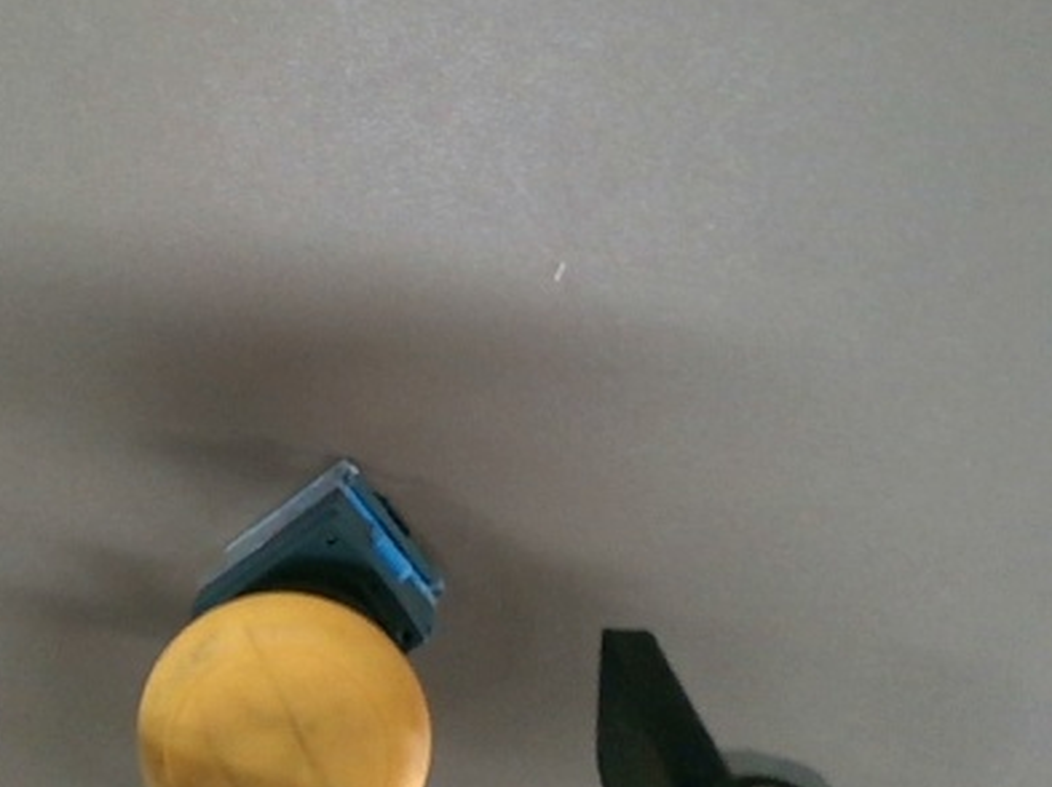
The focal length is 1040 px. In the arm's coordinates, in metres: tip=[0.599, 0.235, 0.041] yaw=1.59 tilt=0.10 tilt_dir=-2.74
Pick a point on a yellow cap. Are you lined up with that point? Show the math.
Yellow cap: at (287, 726)
Spot straight below the gripper: (305, 654)
Error right in the picture ≈ 0.001 m
Error up in the picture ≈ 0.003 m
Picture right, in the arm's axes = (cos(yaw), sin(yaw)) = (cos(1.59), sin(1.59)) = (-0.019, 1.000)
Picture up, in the arm's axes = (-sin(yaw), cos(yaw)) = (-1.000, -0.019)
Move = error right * picture right + error up * picture up = 0.001 * (-0.019, 1.000) + 0.003 * (-1.000, -0.019) = (-0.003, 0.001) m
Goal = tip + move = (0.599, 0.235) + (-0.003, 0.001) = (0.596, 0.236) m
Distance to move = sqrt((-0.003)^2 + 0.001^2) = 0.003 m
Lined up (within 0.02 m)? 0.003 < 0.02, so yes
